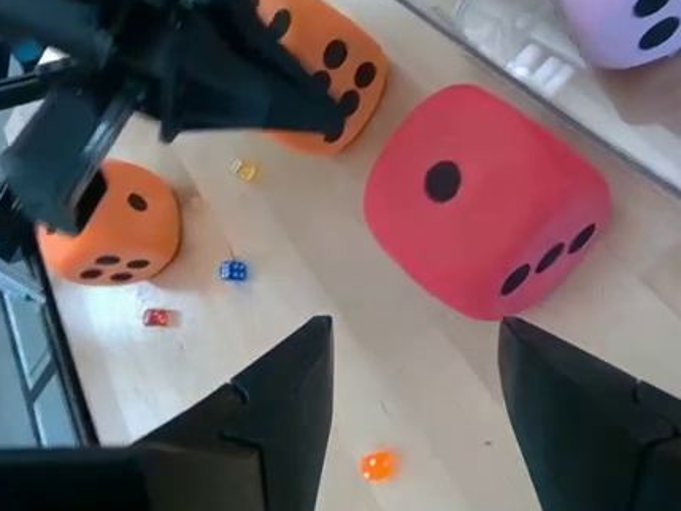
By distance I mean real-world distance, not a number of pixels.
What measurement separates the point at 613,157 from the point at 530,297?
3.12 inches

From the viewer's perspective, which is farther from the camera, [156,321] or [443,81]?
[156,321]

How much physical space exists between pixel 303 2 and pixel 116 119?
0.12 metres

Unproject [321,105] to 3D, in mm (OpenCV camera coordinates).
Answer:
(-9, -74, 253)

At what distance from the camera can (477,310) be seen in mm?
210

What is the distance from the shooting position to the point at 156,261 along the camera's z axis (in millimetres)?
427

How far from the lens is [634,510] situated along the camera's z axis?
6.0 cm

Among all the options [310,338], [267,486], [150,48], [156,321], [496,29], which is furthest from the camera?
[156,321]

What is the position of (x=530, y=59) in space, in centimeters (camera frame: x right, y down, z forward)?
(10.3, -10.6, 27.1)

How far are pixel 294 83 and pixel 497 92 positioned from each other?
0.12 metres

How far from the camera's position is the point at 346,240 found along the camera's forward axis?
0.33 m

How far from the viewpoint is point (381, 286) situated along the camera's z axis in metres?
0.31

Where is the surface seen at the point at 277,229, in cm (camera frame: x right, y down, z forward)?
(-4.5, -1.9, 37.3)

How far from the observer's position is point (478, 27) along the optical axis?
0.29m

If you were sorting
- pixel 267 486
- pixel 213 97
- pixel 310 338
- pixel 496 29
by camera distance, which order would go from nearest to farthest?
pixel 267 486
pixel 310 338
pixel 213 97
pixel 496 29

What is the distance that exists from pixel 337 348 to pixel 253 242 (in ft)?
0.36

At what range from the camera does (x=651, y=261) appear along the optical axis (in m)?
0.22

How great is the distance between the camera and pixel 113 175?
0.41 metres

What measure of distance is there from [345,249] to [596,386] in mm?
264

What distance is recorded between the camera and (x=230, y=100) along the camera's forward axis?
0.736 ft

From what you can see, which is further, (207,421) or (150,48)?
(150,48)

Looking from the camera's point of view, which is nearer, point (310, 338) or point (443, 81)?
point (310, 338)

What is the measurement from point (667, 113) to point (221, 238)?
1.013ft
